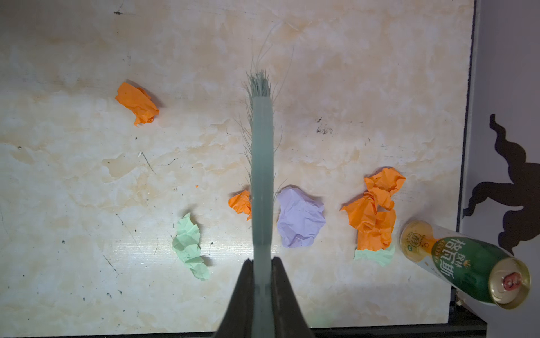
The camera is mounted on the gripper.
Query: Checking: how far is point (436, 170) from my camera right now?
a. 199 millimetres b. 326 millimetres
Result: b
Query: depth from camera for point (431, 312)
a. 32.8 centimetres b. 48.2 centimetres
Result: a
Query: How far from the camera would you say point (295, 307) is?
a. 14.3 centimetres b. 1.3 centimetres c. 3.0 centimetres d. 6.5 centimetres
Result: d
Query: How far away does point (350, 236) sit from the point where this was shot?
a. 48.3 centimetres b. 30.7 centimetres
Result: b
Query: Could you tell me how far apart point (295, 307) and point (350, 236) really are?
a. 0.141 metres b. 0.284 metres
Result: b
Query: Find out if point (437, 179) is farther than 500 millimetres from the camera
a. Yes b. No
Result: b
